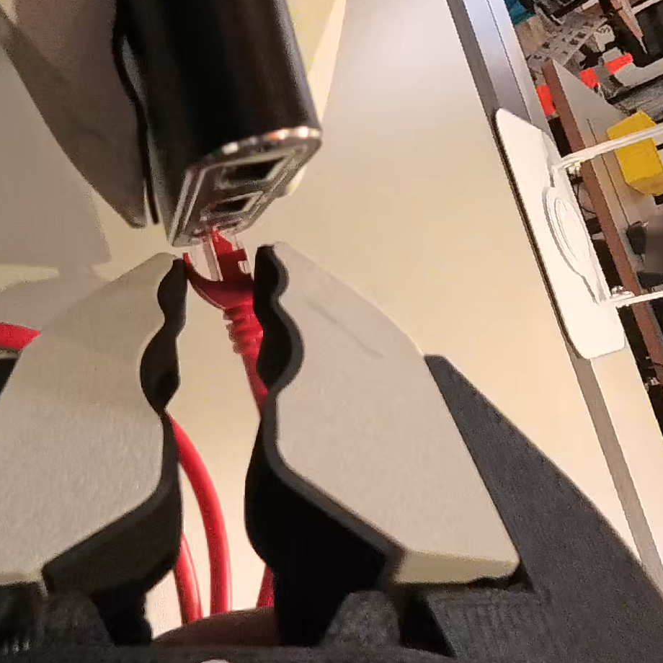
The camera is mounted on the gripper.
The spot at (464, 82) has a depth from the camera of 50.0 cm.
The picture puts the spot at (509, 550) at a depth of 7.2 cm.
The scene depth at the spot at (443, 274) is 36.3 cm.
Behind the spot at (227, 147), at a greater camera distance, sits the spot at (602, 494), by 38.2 cm.
